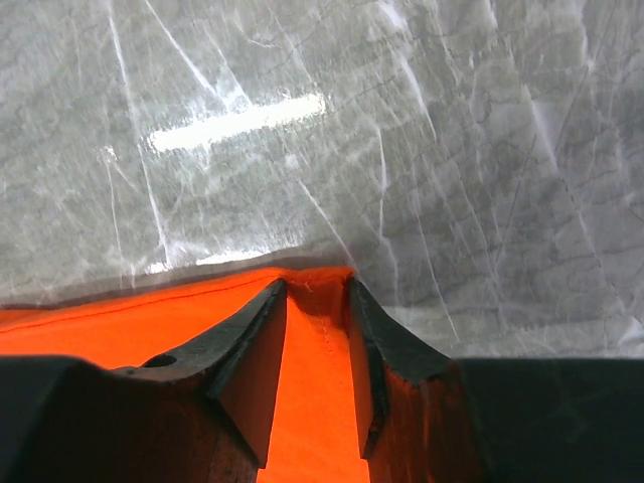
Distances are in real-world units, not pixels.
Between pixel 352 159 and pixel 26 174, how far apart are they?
0.149 m

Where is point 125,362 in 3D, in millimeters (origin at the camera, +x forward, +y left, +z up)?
(208, 108, -65)

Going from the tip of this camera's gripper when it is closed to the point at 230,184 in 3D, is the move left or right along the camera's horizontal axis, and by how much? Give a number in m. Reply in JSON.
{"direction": "left", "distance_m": 0.032}

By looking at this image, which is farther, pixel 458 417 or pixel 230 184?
pixel 230 184

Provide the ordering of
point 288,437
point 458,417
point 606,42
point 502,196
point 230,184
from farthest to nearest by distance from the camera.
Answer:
point 288,437
point 230,184
point 502,196
point 606,42
point 458,417

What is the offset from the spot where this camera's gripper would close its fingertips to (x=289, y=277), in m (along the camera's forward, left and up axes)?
(0.005, 0.011, 0.004)

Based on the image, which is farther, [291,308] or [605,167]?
[291,308]

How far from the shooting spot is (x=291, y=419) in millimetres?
191

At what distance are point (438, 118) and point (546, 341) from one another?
0.284 feet

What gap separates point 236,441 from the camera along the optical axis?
0.242 feet

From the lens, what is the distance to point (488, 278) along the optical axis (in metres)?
0.134

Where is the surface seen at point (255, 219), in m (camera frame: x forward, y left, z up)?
(0.151, 0.029, 0.007)

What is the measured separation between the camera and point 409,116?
4.75 inches

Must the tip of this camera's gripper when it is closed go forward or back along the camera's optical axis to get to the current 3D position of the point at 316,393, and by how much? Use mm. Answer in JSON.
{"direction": "forward", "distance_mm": 30}

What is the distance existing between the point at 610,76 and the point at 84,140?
0.594 feet

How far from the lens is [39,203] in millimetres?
179

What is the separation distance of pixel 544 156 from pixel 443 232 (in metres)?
0.038

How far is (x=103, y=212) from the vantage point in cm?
17.0

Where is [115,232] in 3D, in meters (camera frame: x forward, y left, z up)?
(0.173, 0.095, 0.003)

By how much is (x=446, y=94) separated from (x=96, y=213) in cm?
15.1

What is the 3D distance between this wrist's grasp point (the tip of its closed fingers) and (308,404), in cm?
6.8

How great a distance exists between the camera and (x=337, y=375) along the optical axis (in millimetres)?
171

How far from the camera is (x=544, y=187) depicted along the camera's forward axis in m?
0.118

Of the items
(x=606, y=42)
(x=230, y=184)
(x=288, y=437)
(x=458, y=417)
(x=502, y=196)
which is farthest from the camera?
(x=288, y=437)

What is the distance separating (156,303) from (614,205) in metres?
0.181

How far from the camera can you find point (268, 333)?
104 millimetres

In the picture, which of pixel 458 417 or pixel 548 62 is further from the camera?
pixel 548 62
